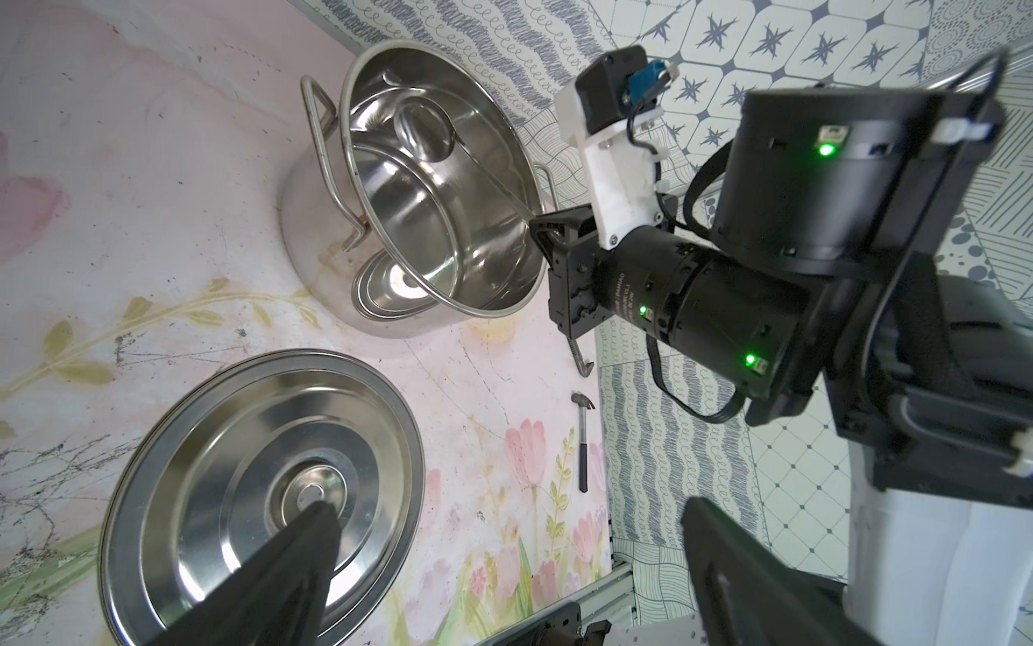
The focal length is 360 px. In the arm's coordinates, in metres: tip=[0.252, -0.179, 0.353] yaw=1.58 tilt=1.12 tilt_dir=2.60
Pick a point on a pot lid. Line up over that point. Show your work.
Pot lid: pixel (296, 429)
Spot straight below the gripper: (222, 494)
Offset right in the picture ≈ 0.043 m
Offset up in the picture ≈ 0.052 m
Picture right, in the arm's axes = (cos(yaw), sin(yaw)) = (cos(1.58), sin(1.58)) = (-0.009, 1.000)
Picture up, in the arm's axes = (-sin(yaw), cos(yaw)) = (-1.000, -0.009)
Move = offset right · picture right + offset up · picture up = 0.043 · (-0.009, 1.000) + 0.052 · (-1.000, -0.009) = (-0.052, 0.043) m
Goal = tip + move = (0.252, -0.179) + (-0.052, 0.043) = (0.200, -0.136) m
Length of the move = √((-0.052)² + 0.043²) = 0.067 m
Lined up before moving (within 0.02 m)? 0.067 ≥ 0.02, so no
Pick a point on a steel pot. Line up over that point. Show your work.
Steel pot: pixel (396, 263)
Spot straight below the gripper: (222, 494)
Offset right in the picture ≈ 0.040 m
Offset up in the picture ≈ 0.155 m
Picture right, in the arm's axes = (cos(yaw), sin(yaw)) = (cos(1.58), sin(1.58)) = (-0.009, 1.000)
Picture up, in the arm's axes = (-sin(yaw), cos(yaw)) = (-1.000, -0.009)
Move = offset right · picture right + offset up · picture up = 0.040 · (-0.009, 1.000) + 0.155 · (-1.000, -0.009) = (-0.155, 0.039) m
Goal = tip + move = (0.252, -0.179) + (-0.155, 0.039) = (0.097, -0.140) m
Length of the move = √((-0.155)² + 0.039²) = 0.160 m
Lined up before moving (within 0.02 m)? 0.160 ≥ 0.02, so no
